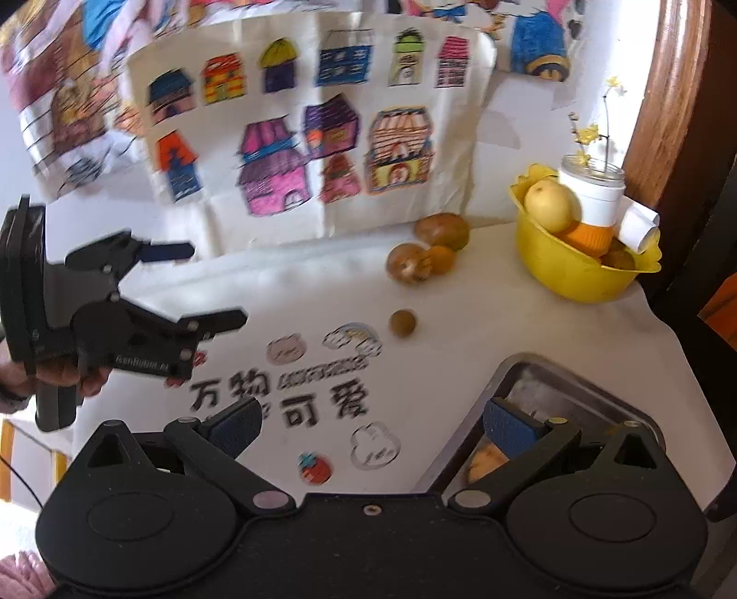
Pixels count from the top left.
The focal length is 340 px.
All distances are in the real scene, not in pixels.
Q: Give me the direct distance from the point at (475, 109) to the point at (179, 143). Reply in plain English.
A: Somewhere around 31.8 centimetres.
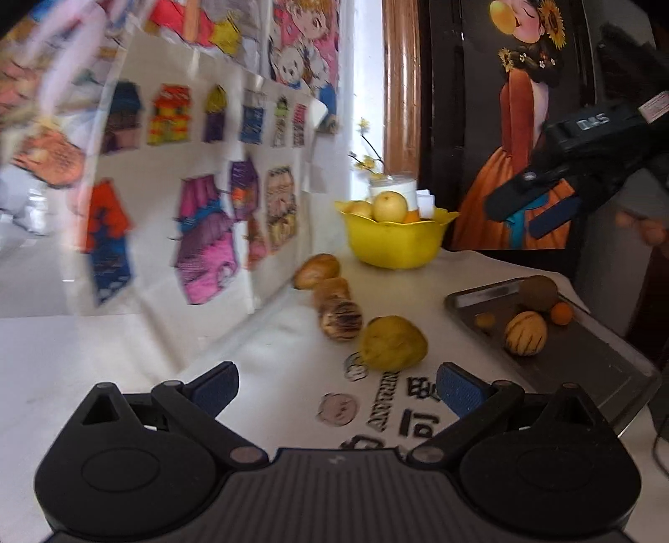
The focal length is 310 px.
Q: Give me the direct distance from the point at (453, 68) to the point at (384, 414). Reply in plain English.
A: Somewhere around 87.3 centimetres.
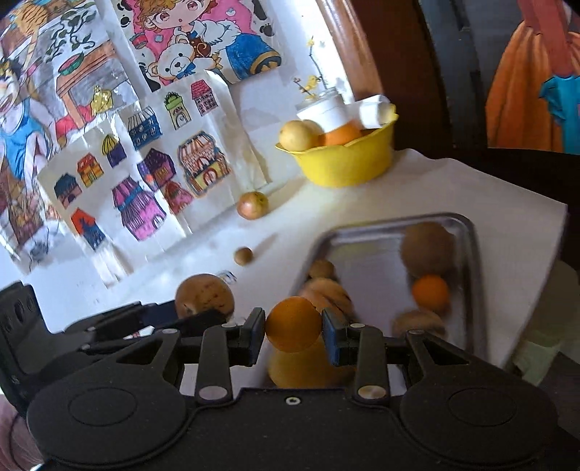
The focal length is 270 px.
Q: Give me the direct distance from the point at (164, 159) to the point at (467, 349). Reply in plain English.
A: Somewhere around 48.3 centimetres.
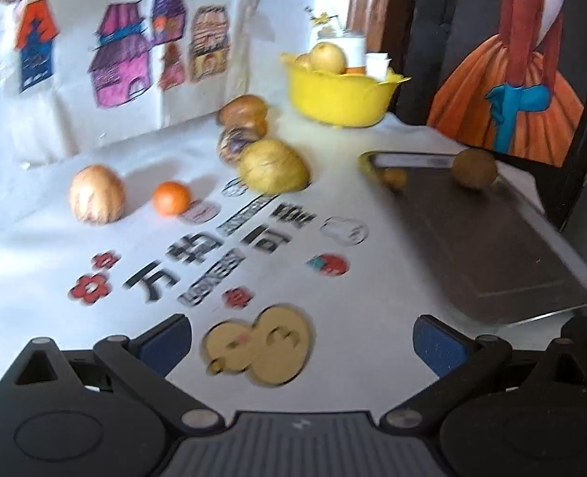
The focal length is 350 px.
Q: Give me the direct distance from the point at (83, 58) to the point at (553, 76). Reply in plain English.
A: Somewhere around 115.1 centimetres.
